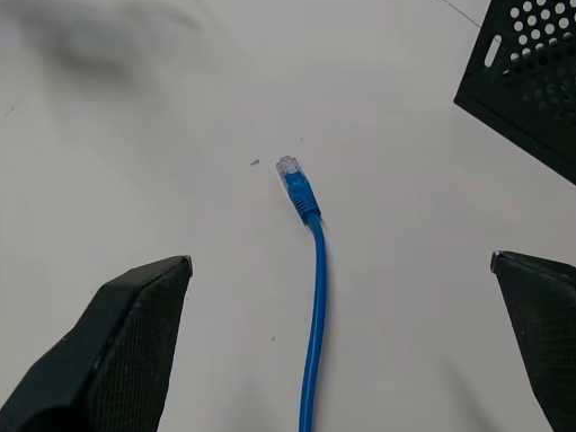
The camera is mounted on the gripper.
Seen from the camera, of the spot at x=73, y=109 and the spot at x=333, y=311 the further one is the spot at x=73, y=109.
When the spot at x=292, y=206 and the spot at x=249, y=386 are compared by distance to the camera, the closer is the spot at x=249, y=386.
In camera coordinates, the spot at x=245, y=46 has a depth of 321 mm.
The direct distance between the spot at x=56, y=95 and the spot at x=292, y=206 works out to 171 mm.
